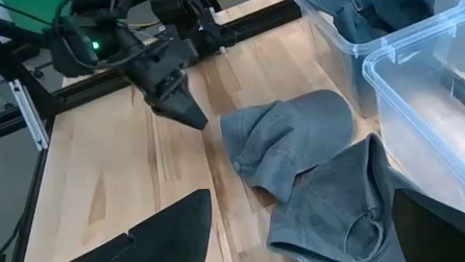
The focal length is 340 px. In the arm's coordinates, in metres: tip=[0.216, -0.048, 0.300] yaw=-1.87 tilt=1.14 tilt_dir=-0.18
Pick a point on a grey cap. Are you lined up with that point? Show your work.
Grey cap: pixel (285, 136)
Where the gripper would land if it went straight down: below the picture
Gap right in the picture ~ -0.063 m
Gap up in the picture ~ 0.283 m
Picture right, in the arm's axes = (cos(yaw), sin(yaw)) = (cos(-1.87), sin(-1.87)) = (-0.295, -0.956)
Picture up, in the arm's axes = (-sin(yaw), cos(yaw)) = (0.956, -0.295)
Move = gap right * picture right + gap up * picture up = -0.063 * (-0.295, -0.956) + 0.283 * (0.956, -0.295) = (0.289, -0.023) m
Target = tip + move = (0.216, -0.048) + (0.289, -0.023) = (0.505, -0.071) m
Distance to move = sqrt(0.289**2 + (-0.023)**2) = 0.290 m
Lined up (within 0.02 m)? 0.290 >= 0.02, so no
